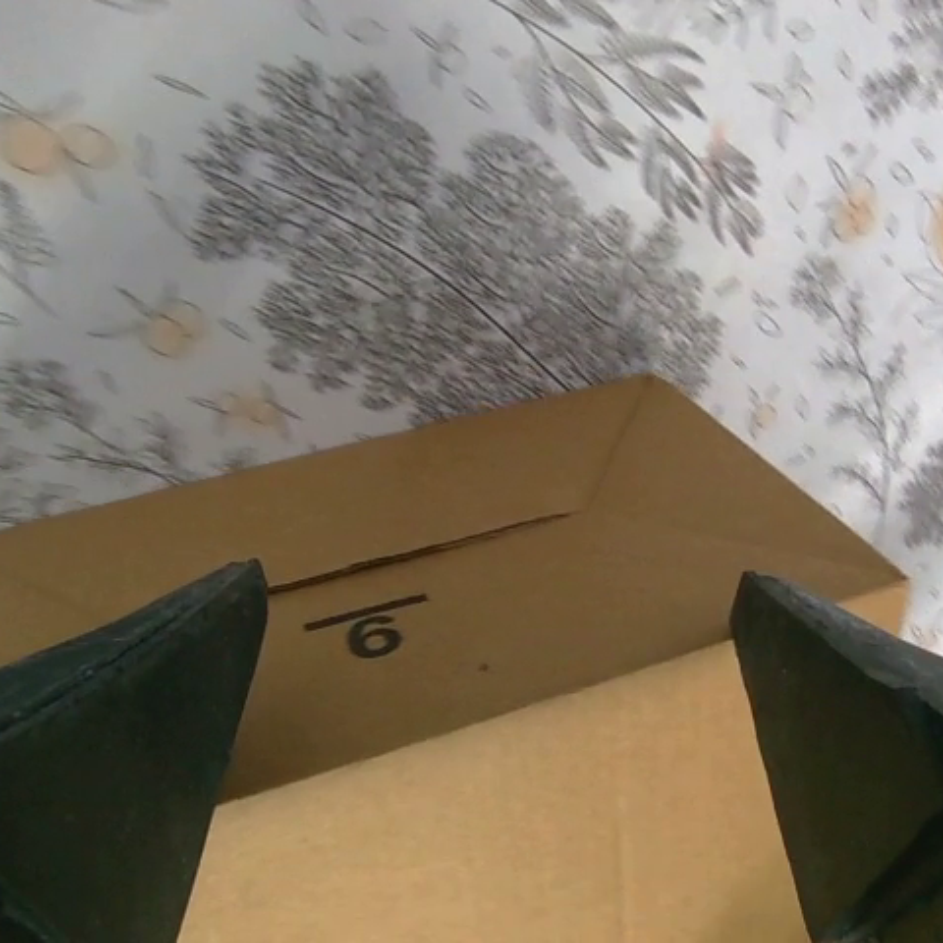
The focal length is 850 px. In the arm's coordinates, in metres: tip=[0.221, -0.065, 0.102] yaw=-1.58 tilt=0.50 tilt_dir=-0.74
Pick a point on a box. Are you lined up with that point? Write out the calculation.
Box: at (507, 551)
Going straight down, the gripper lands at: (382, 388)
Offset right in the picture ≈ 0.012 m
Offset up in the picture ≈ -0.014 m
Picture right, in the arm's axes = (cos(yaw), sin(yaw)) = (cos(-1.58), sin(-1.58)) = (-0.009, -1.000)
Picture up, in the arm's axes = (-sin(yaw), cos(yaw)) = (1.000, -0.009)
Move = offset right × picture right + offset up × picture up = 0.012 × (-0.009, -1.000) + (-0.014) × (1.000, -0.009) = (-0.014, -0.012) m
Target = tip + move = (0.221, -0.065) + (-0.014, -0.012) = (0.207, -0.077) m
Length of the move = √((-0.014)² + (-0.012)²) = 0.018 m
Lined up (within 0.02 m)? 0.018 < 0.02, so yes
